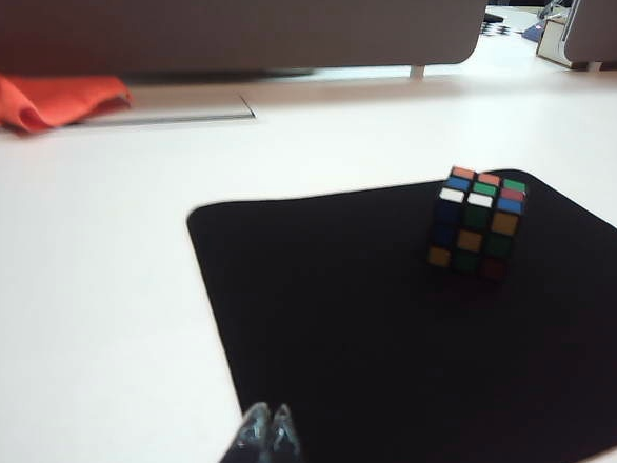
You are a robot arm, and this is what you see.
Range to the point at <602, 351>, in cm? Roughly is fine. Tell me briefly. From the lens, the point at <602, 351> is about 30 cm away.
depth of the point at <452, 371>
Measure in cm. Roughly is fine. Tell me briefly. The point at <452, 371> sits 28 cm from the camera.
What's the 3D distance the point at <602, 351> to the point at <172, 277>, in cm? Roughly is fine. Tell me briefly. As the crow flies, the point at <602, 351> to the point at <172, 277> is 29 cm.
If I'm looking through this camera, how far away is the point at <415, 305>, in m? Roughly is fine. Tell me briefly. The point at <415, 305> sits 0.33 m from the camera.
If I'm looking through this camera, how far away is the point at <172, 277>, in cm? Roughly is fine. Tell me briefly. The point at <172, 277> has a depth from the camera of 34 cm.
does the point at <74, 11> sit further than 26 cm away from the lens yes
